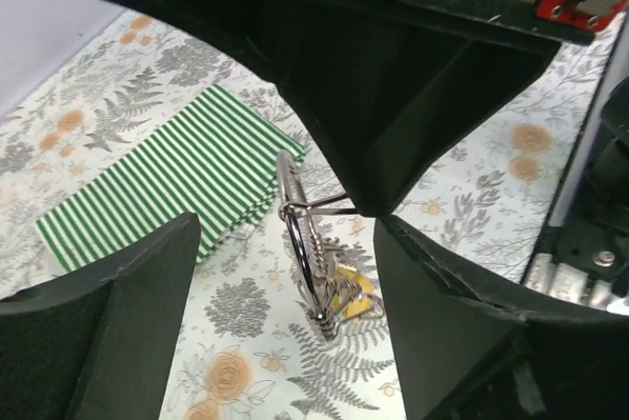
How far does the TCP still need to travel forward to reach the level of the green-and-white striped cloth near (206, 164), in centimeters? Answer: Approx. 23.4 cm.
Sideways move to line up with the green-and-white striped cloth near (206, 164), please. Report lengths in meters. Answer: Looks like 0.099 m to the left.
